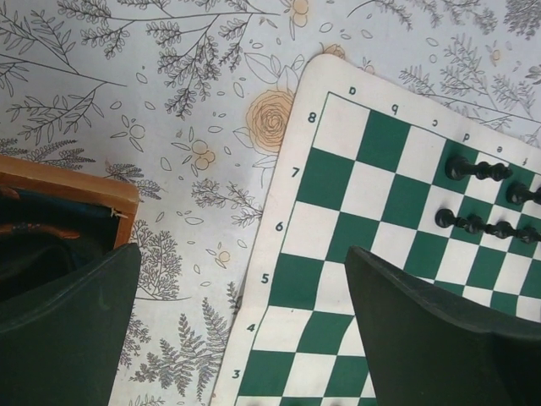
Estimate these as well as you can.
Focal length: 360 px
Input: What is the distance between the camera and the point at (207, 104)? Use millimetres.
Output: roughly 214 mm
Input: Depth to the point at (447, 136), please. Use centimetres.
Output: roughly 28.5 cm
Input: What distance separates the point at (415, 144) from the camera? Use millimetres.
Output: roughly 275 mm
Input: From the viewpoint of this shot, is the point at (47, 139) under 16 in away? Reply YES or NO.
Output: YES
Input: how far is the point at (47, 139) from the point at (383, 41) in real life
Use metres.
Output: roughly 0.218 m
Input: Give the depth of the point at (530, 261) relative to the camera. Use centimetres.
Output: roughly 35.1 cm
